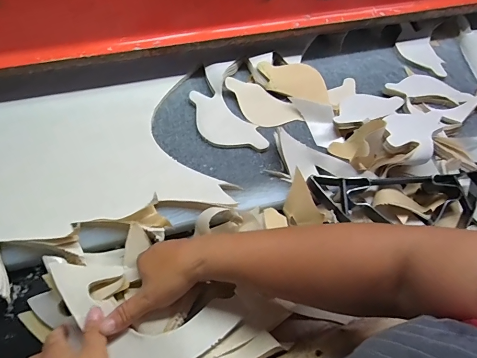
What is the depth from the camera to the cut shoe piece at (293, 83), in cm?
63.4
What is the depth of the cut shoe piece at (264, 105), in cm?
62.2
